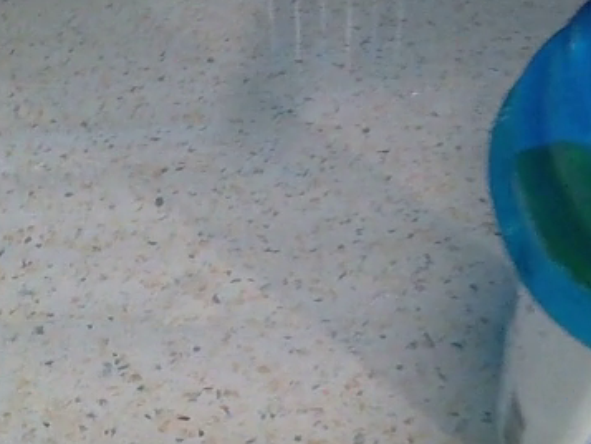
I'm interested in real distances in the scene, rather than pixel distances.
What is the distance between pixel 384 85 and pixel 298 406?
177 millimetres

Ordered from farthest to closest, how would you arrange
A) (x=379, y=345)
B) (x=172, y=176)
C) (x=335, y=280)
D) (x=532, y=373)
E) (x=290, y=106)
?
(x=290, y=106)
(x=172, y=176)
(x=335, y=280)
(x=379, y=345)
(x=532, y=373)

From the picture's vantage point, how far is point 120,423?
0.192m

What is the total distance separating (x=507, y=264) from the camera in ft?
0.754

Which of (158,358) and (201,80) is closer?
(158,358)

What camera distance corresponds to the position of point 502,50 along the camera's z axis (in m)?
0.334

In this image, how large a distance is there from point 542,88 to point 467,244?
124 mm

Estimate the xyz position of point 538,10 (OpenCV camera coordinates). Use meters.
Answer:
(0.134, -0.116, 0.361)

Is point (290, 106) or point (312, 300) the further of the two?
point (290, 106)

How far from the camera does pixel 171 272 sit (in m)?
0.235

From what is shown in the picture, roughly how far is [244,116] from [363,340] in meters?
0.135

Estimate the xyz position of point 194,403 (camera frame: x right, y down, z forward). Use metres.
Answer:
(-0.031, 0.056, 0.195)

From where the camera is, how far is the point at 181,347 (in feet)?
0.692

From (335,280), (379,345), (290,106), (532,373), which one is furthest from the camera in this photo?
(290,106)

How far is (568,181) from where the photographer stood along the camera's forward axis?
4.06 inches

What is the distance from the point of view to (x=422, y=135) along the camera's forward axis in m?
0.286

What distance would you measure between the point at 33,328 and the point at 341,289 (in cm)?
10.6

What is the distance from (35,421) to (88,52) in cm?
21.7

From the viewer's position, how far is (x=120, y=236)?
0.250 meters

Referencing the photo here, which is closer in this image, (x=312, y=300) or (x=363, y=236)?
(x=312, y=300)

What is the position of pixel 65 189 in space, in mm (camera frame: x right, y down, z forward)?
(-95, -13, 271)

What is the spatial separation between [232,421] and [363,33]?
9.14 inches

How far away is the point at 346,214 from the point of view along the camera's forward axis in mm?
252
